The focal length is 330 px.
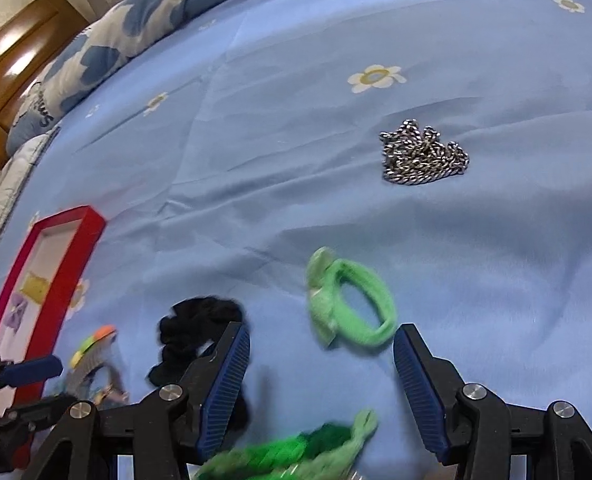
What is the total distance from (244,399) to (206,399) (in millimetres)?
79

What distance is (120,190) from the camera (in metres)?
0.320

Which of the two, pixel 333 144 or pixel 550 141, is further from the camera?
pixel 333 144

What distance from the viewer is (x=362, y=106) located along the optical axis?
8.98 inches

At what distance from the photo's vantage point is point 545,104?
0.161 m

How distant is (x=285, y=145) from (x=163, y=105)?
26.5 centimetres

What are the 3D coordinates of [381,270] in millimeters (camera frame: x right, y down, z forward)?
(41, 15, 151)

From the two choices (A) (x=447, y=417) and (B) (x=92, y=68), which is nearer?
(A) (x=447, y=417)

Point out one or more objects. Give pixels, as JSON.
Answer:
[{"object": "green braided band", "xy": [291, 469]}]

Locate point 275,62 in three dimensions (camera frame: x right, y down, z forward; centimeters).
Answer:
(-2.6, -19.8, 32.4)

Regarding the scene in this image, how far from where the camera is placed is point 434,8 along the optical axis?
0.281 metres

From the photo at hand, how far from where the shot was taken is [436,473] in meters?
0.090

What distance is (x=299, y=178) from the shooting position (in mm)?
213

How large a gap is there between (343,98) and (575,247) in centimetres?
19.9

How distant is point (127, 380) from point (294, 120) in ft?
0.752

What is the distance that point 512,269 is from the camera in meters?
0.123

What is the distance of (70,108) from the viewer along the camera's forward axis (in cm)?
77.1
